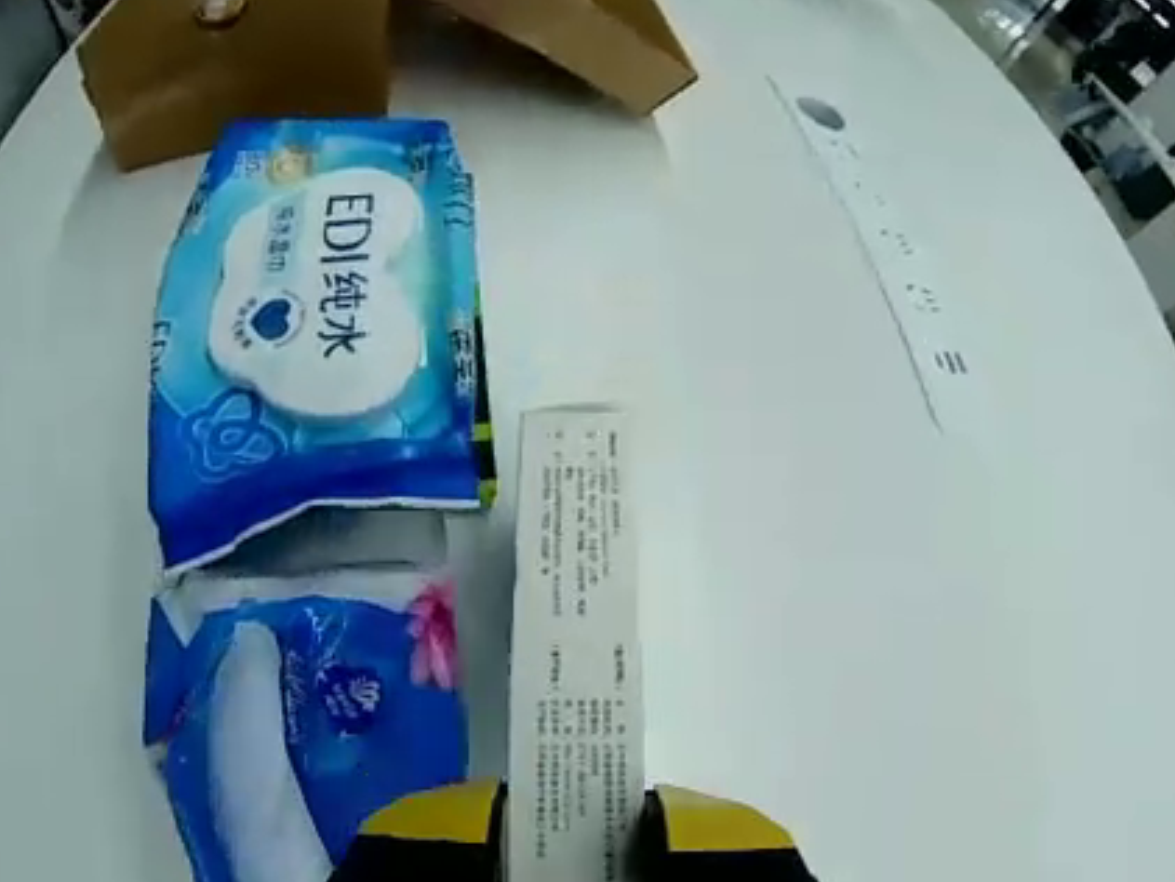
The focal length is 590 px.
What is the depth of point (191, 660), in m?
0.124
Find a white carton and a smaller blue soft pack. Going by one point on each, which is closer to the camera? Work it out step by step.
White carton: at (576, 643), depth ≈ 12.6 cm
Smaller blue soft pack: at (313, 364), depth ≈ 16.4 cm
Comparison: 12.6 < 16.4
Closer to the camera: white carton
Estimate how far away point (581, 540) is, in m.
0.140
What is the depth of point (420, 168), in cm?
19.7
